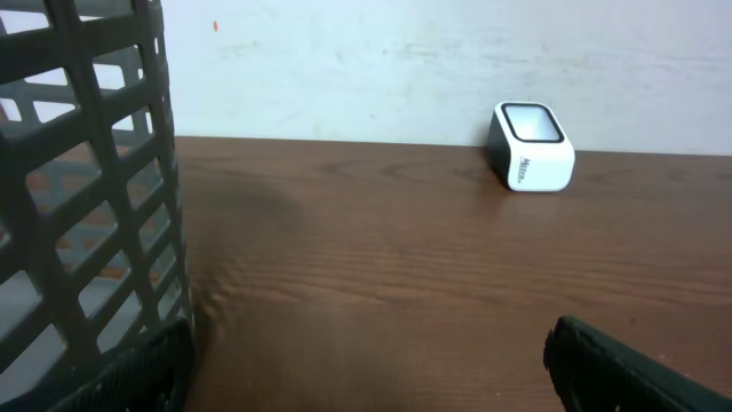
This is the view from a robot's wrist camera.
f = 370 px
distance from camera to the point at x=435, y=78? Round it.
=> Approximately 56 cm
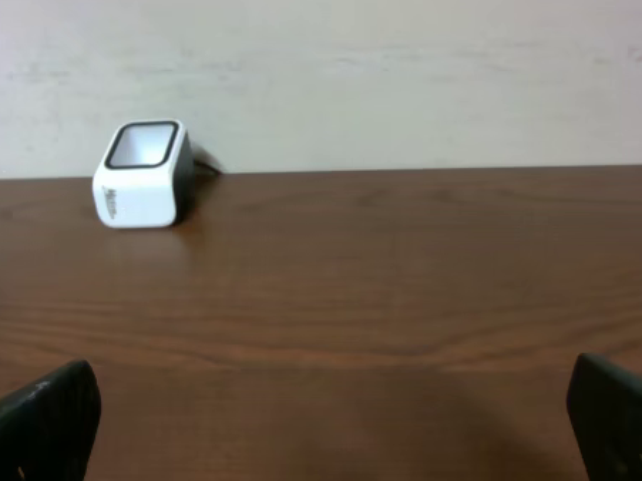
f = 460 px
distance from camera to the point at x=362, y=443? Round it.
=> Approximately 26 cm
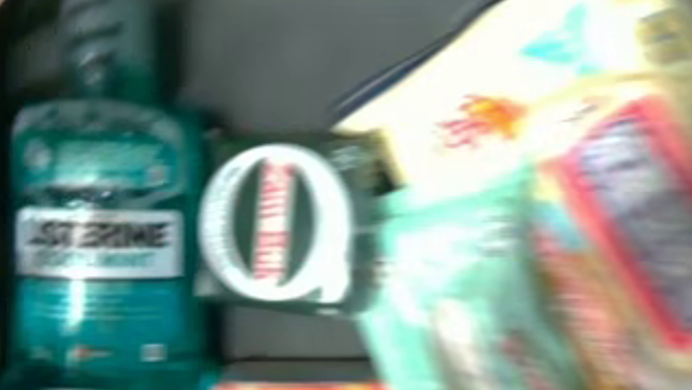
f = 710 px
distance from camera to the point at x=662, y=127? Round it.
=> Approximately 26 cm
